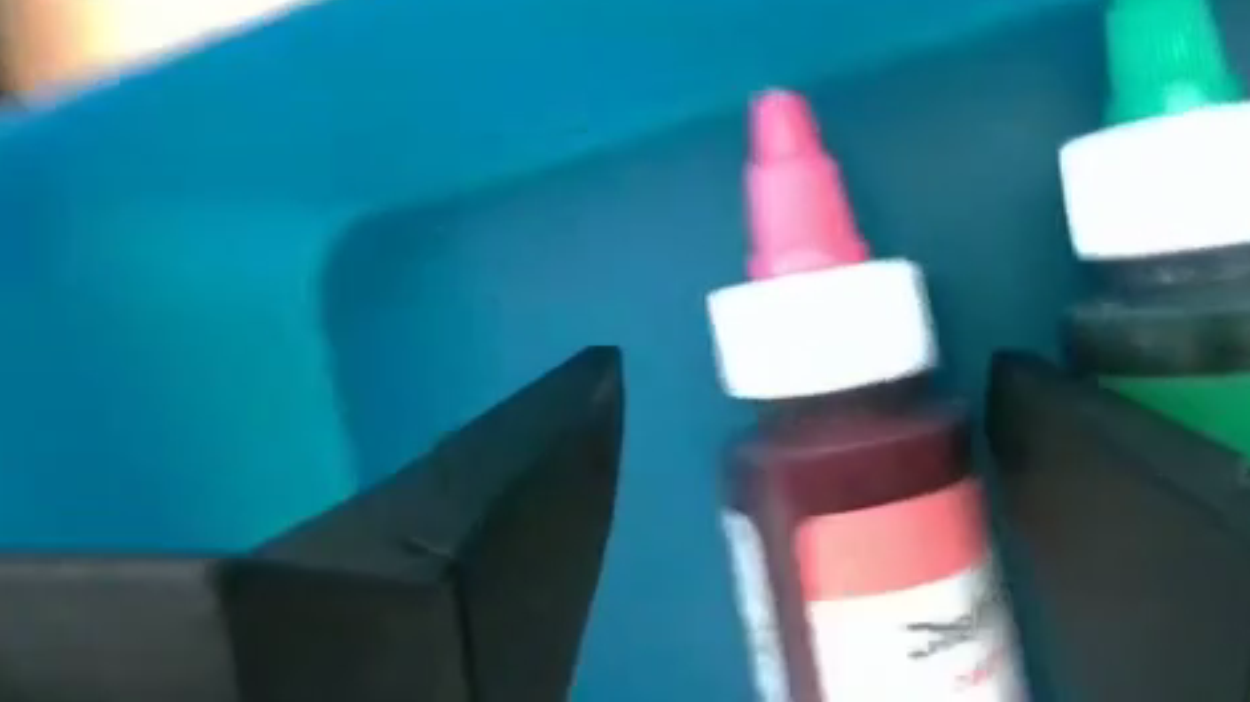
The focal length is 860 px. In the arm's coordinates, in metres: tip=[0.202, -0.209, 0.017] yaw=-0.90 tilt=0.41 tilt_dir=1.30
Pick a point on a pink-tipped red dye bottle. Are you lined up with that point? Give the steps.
Pink-tipped red dye bottle: at (828, 416)
Spot straight below the gripper: (802, 387)
Error right in the image ~ 0.004 m
Error up in the image ~ -0.002 m
Image right, in the arm's axes = (cos(yaw), sin(yaw)) = (cos(-0.90), sin(-0.90)) = (0.622, -0.783)
Image up, in the arm's axes = (-sin(yaw), cos(yaw)) = (0.783, 0.622)
Move = error right * image right + error up * image up = 0.004 * (0.622, -0.783) + (-0.002) * (0.783, 0.622) = (0.001, -0.004) m
New position = tip + move = (0.202, -0.209) + (0.001, -0.004) = (0.203, -0.213) m
Distance to move = sqrt(0.001**2 + (-0.004)**2) = 0.004 m
Lined up (within 0.02 m)? 0.004 < 0.02, so yes
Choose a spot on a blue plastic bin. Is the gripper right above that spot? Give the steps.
Blue plastic bin: at (477, 147)
Spot straight below the gripper: (802, 387)
Error right in the image ~ -0.054 m
Error up in the image ~ 0.032 m
Image right, in the arm's axes = (cos(yaw), sin(yaw)) = (cos(-0.90), sin(-0.90)) = (0.622, -0.783)
Image up, in the arm's axes = (-sin(yaw), cos(yaw)) = (0.783, 0.622)
Move = error right * image right + error up * image up = -0.054 * (0.622, -0.783) + 0.032 * (0.783, 0.622) = (-0.009, 0.062) m
New position = tip + move = (0.202, -0.209) + (-0.009, 0.062) = (0.193, -0.147) m
Distance to move = sqrt((-0.009)**2 + 0.062**2) = 0.063 m
Lined up (within 0.02 m)? 0.063 >= 0.02, so no
